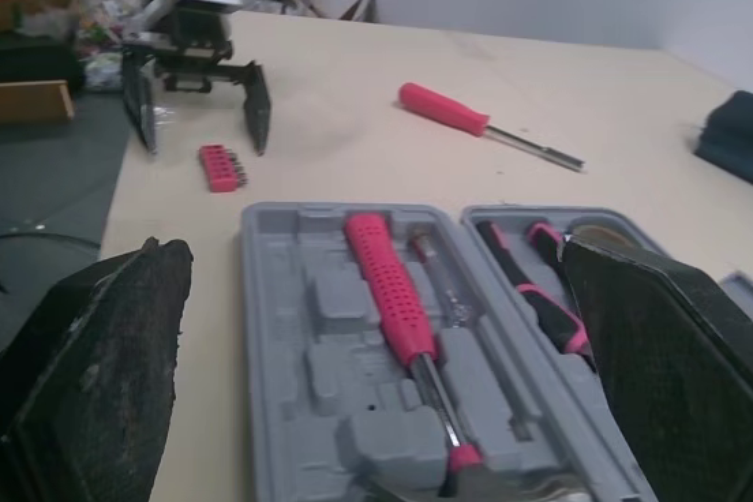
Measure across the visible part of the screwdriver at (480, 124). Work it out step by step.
True size ≈ 16.9 cm
Edges: (400, 92), (582, 165)
Size in the image = √((582 - 400)² + (165 - 92)²) = 196 px
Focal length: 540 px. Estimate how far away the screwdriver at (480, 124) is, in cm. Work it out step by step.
Distance = focal length × true size / size in the image = 540 × 16.9 / 196 = 46.6 cm
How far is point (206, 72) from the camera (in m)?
0.412
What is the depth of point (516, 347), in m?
0.234
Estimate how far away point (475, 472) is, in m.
0.184
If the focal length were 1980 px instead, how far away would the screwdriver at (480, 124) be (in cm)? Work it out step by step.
Distance = focal length × true size / size in the image = 1980 × 16.9 / 196 = 170.7 cm
